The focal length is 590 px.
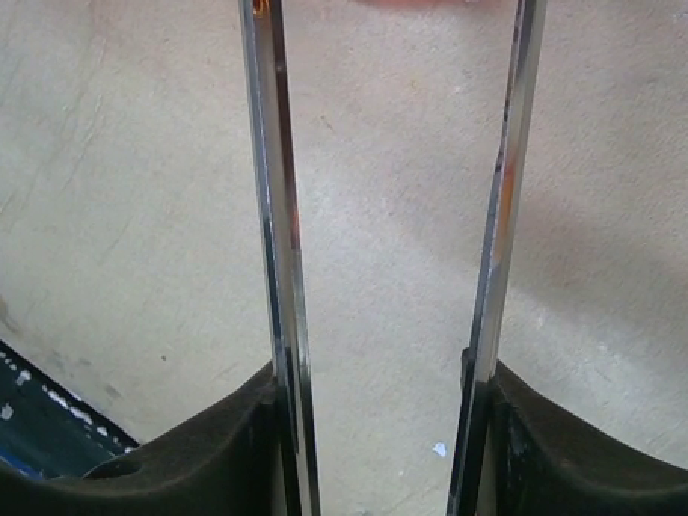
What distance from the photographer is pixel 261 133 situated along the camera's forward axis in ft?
0.700

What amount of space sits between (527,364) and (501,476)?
107 millimetres

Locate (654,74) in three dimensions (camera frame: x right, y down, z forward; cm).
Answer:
(8.3, -4.9, 15.6)

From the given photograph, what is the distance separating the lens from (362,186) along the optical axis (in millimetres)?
202

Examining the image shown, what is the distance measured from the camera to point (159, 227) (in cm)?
24.6

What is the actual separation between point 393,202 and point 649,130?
0.264 ft

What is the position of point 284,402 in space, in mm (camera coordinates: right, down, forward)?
(-11, 26, 107)

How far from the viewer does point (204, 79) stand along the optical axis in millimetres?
218

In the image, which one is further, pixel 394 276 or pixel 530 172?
pixel 394 276

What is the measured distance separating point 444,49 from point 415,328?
0.092 meters

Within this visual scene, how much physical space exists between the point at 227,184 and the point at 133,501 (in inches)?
7.24

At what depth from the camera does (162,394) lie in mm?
274

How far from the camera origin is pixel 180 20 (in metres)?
0.215

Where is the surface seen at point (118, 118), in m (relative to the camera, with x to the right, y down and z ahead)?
(-0.087, -0.054, 0.240)

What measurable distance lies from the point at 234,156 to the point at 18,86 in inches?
4.21

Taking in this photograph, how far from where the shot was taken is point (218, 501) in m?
0.068

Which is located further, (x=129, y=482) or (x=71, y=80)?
(x=71, y=80)

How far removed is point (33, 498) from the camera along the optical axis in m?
0.040

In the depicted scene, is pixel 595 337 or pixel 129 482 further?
pixel 595 337

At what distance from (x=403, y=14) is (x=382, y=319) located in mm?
100

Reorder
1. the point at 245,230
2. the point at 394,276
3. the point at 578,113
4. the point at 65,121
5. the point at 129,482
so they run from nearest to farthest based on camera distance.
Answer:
the point at 129,482
the point at 578,113
the point at 394,276
the point at 245,230
the point at 65,121

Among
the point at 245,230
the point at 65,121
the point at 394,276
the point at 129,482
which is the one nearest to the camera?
the point at 129,482

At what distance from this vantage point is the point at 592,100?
16.4 centimetres
